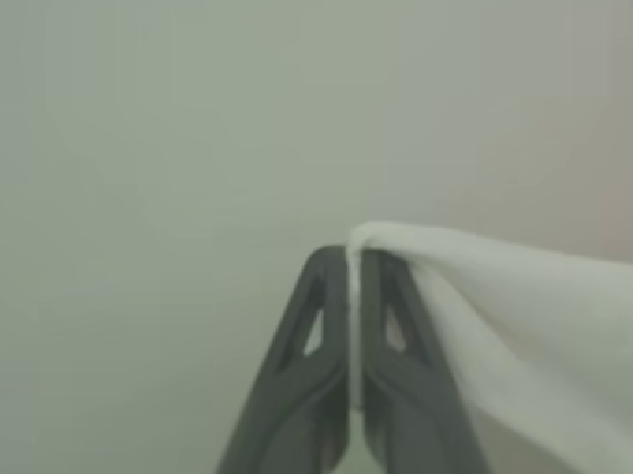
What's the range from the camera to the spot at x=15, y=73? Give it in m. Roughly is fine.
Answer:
0.22 meters
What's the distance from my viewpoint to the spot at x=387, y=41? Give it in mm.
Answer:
205 millimeters
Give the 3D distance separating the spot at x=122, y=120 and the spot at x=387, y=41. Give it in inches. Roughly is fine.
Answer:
4 inches
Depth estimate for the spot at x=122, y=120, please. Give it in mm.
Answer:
227 millimeters
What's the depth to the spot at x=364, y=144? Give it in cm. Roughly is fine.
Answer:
22 centimeters
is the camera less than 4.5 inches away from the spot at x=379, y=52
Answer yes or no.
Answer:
No
